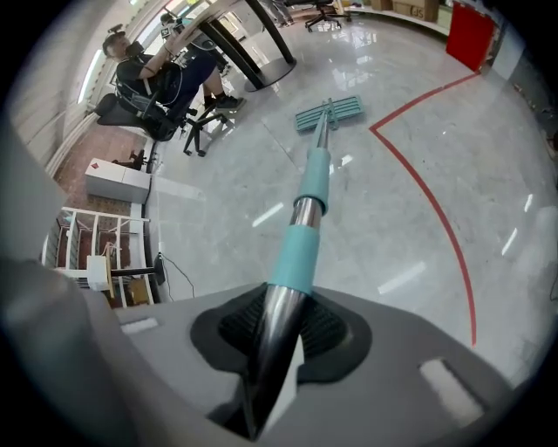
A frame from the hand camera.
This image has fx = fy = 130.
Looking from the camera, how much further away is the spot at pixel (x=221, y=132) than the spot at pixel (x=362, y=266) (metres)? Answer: 0.481
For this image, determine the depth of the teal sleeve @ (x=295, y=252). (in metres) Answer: 0.093
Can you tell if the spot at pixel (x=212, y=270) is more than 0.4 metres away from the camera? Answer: Yep.
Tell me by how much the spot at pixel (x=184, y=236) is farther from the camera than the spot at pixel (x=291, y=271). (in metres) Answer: 0.912
